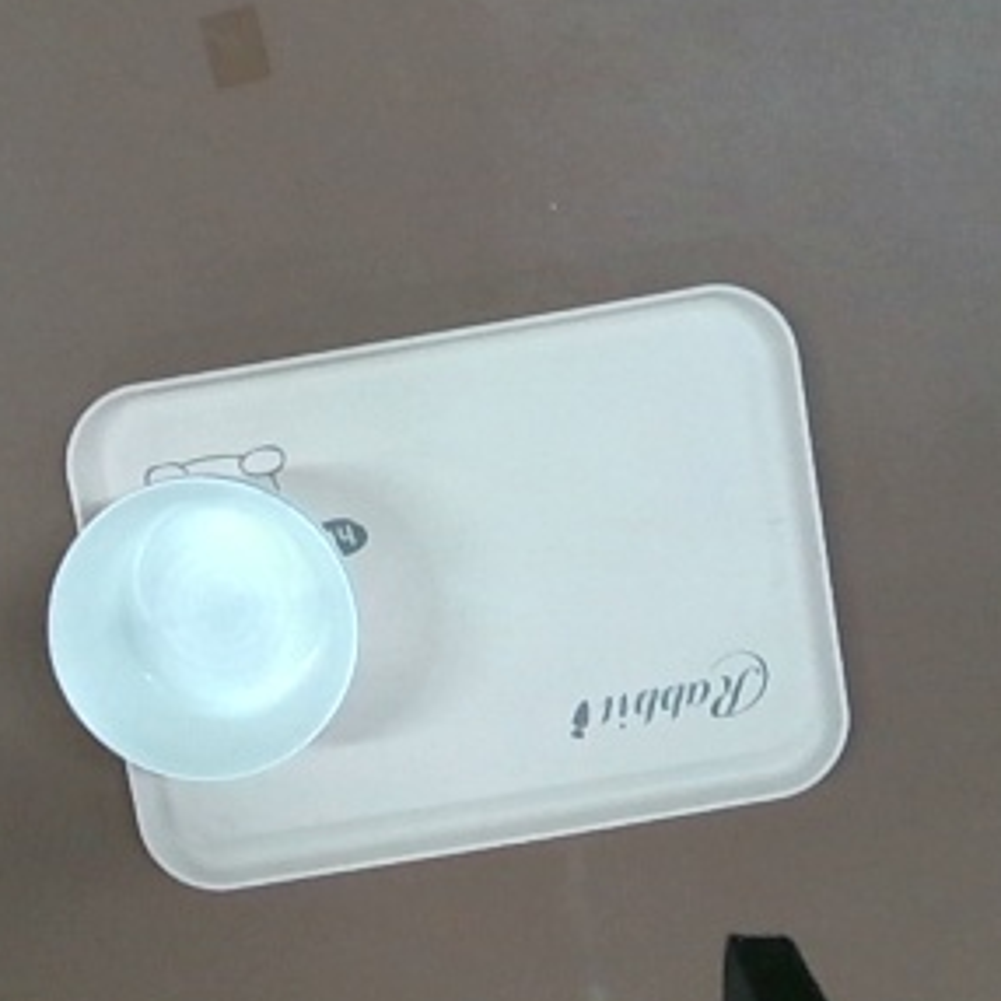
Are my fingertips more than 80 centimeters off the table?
no
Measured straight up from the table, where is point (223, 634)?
Relative to the table, the height of point (223, 634) is 1.7 centimeters.
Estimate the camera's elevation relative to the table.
The lens's height over the table is 56.7 centimeters.
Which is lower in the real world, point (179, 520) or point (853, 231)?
The one that's lower is point (853, 231).
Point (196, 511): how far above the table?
Point (196, 511) is 2.5 centimeters above the table.
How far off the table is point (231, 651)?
Measured up from the table, point (231, 651) is at 1.8 centimeters.
